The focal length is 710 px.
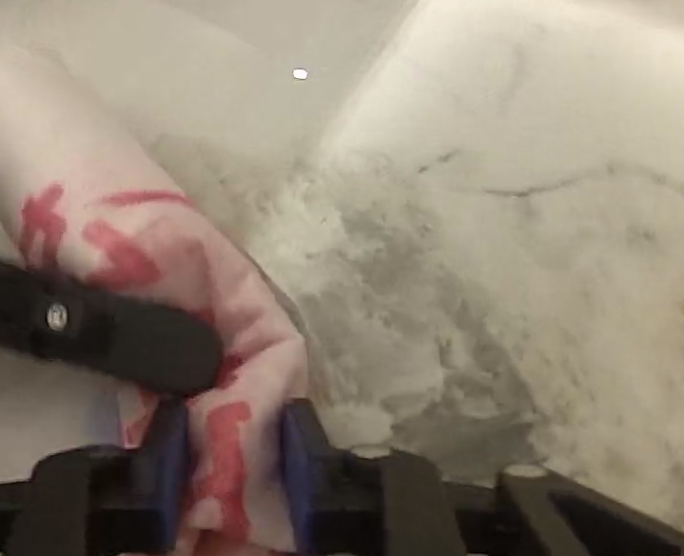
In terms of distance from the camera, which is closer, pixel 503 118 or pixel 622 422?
pixel 622 422

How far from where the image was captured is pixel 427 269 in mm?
172

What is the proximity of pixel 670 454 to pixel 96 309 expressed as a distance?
0.121 meters

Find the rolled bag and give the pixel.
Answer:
(126,235)

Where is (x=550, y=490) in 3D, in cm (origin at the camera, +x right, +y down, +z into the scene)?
(2.8, 2.8, 8.9)

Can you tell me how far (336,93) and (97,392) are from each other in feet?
0.365

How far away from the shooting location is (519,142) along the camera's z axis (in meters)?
0.177

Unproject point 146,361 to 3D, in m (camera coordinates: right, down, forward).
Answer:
(-0.038, 0.016, 0.135)

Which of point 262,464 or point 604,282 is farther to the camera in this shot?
point 604,282

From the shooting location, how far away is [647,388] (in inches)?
5.59

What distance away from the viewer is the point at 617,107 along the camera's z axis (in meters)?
0.171

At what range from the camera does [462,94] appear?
0.622 feet

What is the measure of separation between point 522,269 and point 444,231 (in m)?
0.023

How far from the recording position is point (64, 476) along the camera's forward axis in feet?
0.280

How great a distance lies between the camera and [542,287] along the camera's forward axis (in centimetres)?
16.0

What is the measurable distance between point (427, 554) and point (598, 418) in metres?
0.083

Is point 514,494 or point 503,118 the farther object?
point 503,118

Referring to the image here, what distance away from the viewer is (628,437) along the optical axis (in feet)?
0.457
